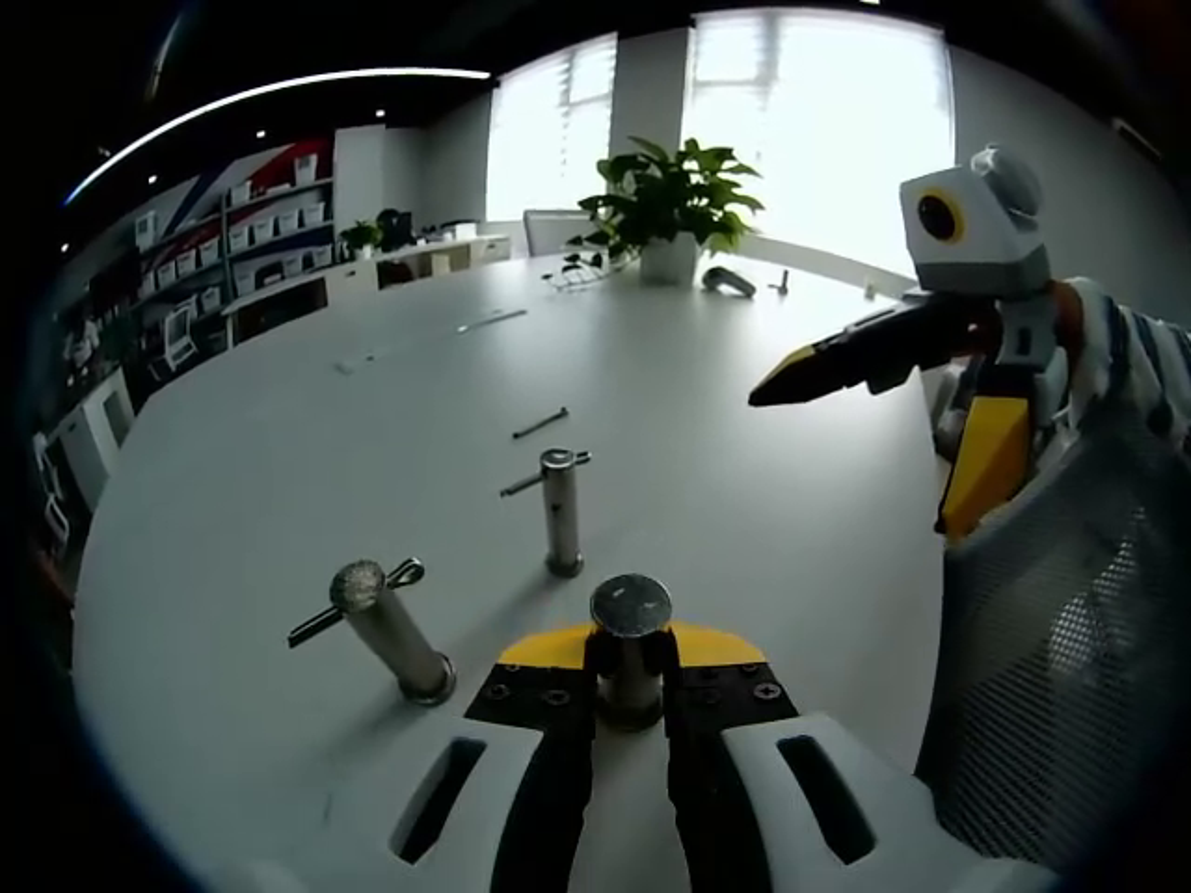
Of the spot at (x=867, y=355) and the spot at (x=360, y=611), the spot at (x=867, y=355) is higher.
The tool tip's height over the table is four centimetres.
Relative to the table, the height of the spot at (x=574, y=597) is zero centimetres.
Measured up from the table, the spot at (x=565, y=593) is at zero centimetres.
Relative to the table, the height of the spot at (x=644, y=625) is seven centimetres.
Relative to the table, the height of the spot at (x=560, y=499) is five centimetres.
